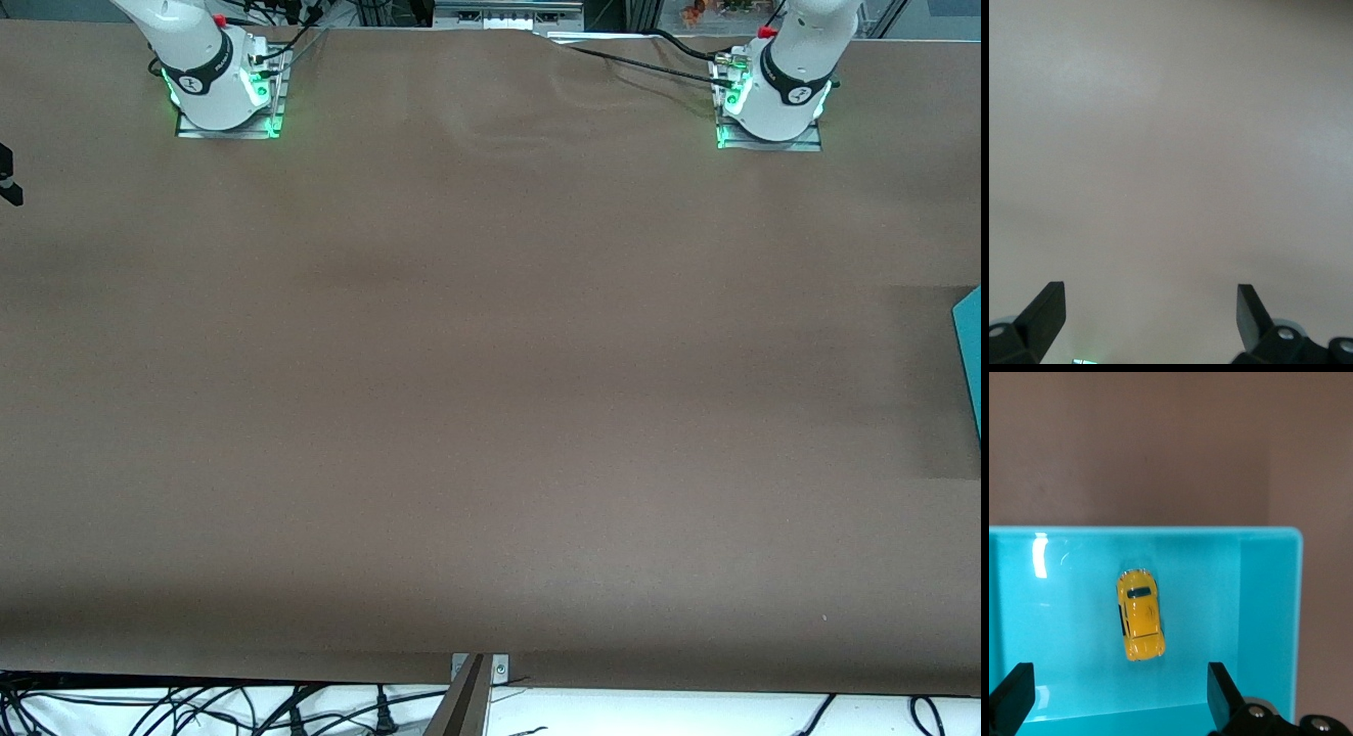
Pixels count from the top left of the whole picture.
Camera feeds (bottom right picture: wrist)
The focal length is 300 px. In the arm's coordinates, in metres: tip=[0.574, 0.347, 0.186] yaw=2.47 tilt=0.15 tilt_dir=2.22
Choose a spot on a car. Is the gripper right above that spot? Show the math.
Car: at (1139, 625)
Spot straight below the gripper: (1108, 590)
Error right in the image ~ 0.029 m
Error up in the image ~ -0.029 m
Image right, in the arm's axes = (cos(yaw), sin(yaw)) = (cos(2.47), sin(2.47)) = (-0.783, 0.622)
Image up, in the arm's axes = (-sin(yaw), cos(yaw)) = (-0.622, -0.783)
Move = error right * image right + error up * image up = 0.029 * (-0.783, 0.622) + (-0.029) * (-0.622, -0.783) = (-0.005, 0.041) m
Goal = tip + move = (0.574, 0.347) + (-0.005, 0.041) = (0.569, 0.388) m
Length of the move = sqrt((-0.005)**2 + 0.041**2) = 0.041 m
Lined up (within 0.02 m)? 0.041 >= 0.02, so no
